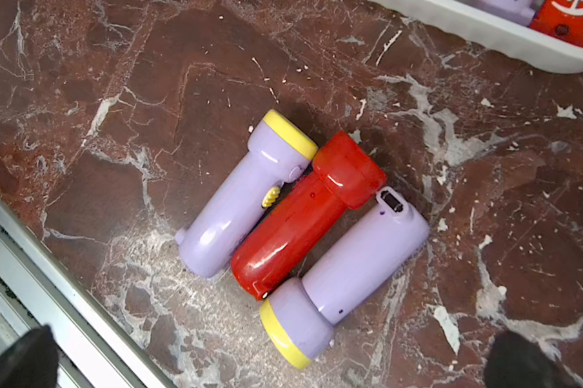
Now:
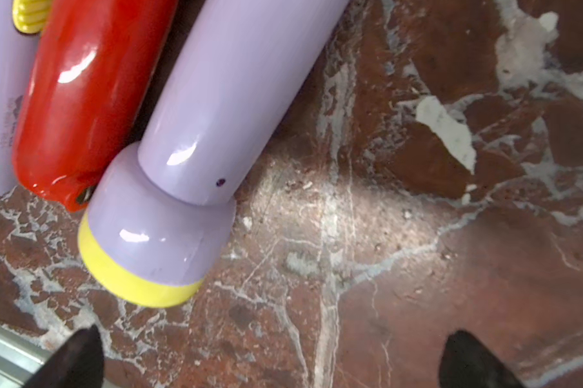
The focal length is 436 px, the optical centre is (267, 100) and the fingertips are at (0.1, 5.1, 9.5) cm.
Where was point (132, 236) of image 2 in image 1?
[297, 322]
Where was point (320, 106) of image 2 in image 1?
[387, 292]
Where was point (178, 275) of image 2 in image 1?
[310, 351]
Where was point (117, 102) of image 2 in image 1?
[295, 255]
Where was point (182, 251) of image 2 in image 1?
[315, 339]
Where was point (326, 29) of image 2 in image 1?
[404, 258]
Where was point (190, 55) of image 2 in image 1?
[341, 247]
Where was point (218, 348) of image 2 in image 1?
out of view
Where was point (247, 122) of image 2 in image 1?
[361, 287]
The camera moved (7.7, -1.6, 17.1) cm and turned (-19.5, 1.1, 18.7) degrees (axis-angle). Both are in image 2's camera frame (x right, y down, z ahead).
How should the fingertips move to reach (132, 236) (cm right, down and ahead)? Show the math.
Same point in image 1: (297, 322)
Lens distortion: small
Corrected for the turn = (297, 322) rotated by (19.5, -1.1, -18.7) degrees = (326, 142)
Shift in x = 326 - 132 = 194 px
Pixels from centre = 326 - 267 = 59 px
Depth = (focal length · move right - pixels from centre · move ahead) / shift = (436 · 7.7 - 59 · 17.1) / 194 = (3357.2 - 1008.9) / 194 = 2348.3 / 194 = 12.1 cm
Right of the camera ≈ -3.7 cm
Down from the camera ≈ 3.5 cm
Offset = (right, down, depth) - fingertips = (-3.7, 3.5, 12.1) - (0.1, 5.1, 9.5) = (-3.8, -1.6, 2.6) cm
If I closed now, would that point be between the fingertips? no
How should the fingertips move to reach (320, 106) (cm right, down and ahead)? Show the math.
Same point in image 1: (387, 292)
Lens distortion: small
Corrected for the turn = (387, 292) rotated by (19.5, -1.1, -18.7) degrees = (398, 92)
Shift in x = 398 - 320 = 78 px
Pixels from centre = 398 - 267 = 131 px
Depth = (focal length · move right - pixels from centre · move ahead) / shift = (436 · 7.7 - 131 · 17.1) / 78 = (3357.2 - 2240.1) / 78 = 1117.1 / 78 = 14.3 cm
Right of the camera = (x - centre x) · depth / focal length = (320 - 267) · 14.3 / 436 = 1.7 cm
Down from the camera = (y - centre y) · depth / focal length = (106 - 100) · 14.3 / 436 = 0.2 cm
Offset = (right, down, depth) - fingertips = (1.7, 0.2, 14.3) - (0.1, 5.1, 9.5) = (1.6, -4.9, 4.8) cm
If I closed now, would that point be between the fingertips? no
